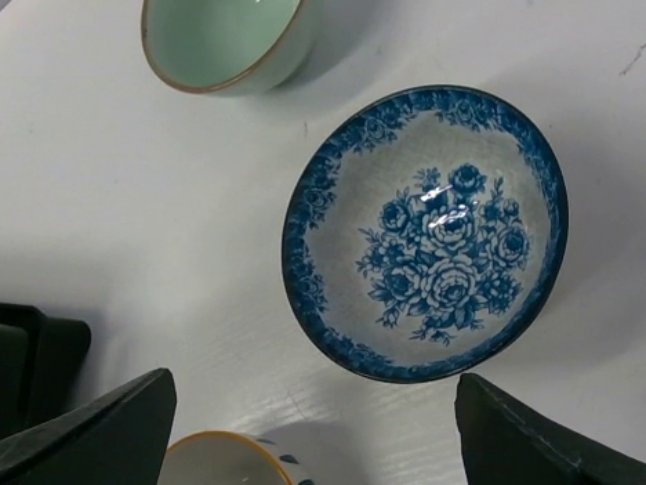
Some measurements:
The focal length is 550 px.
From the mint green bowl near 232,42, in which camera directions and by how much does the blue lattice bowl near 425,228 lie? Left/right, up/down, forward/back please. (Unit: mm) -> 107 to the right / 132 down / 84 back
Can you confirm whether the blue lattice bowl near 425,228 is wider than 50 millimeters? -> yep
